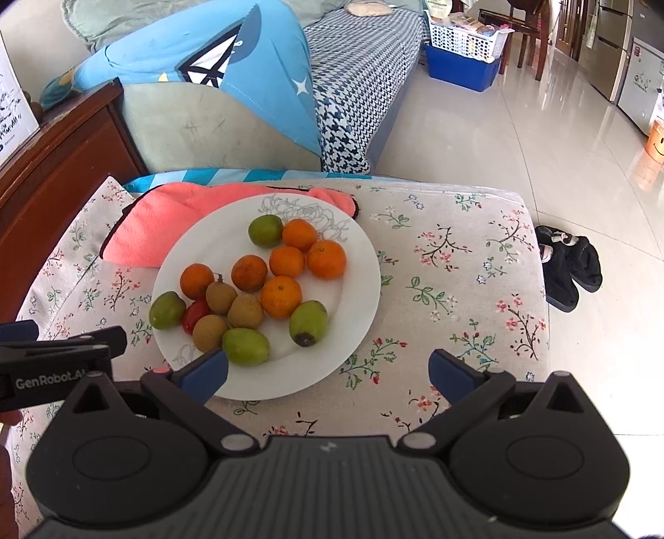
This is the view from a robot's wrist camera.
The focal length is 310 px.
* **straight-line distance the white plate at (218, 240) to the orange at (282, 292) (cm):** 11.1
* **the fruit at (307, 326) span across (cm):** 2.7
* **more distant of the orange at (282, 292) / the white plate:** white plate
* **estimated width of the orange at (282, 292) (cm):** 3.0
